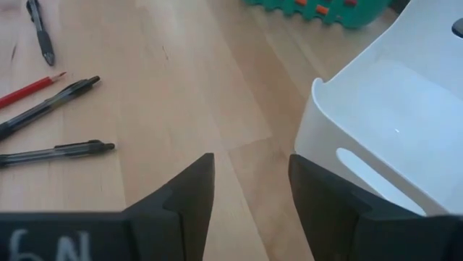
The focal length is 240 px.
Question: Should a centred tool travel away from or towards the right side of the frame to grab the red pencil at (34, 87)?
Answer: away from

Question: The black pen at (51, 55) lands on which side, left or right, if the image is flipped side-to-side?
Answer: right

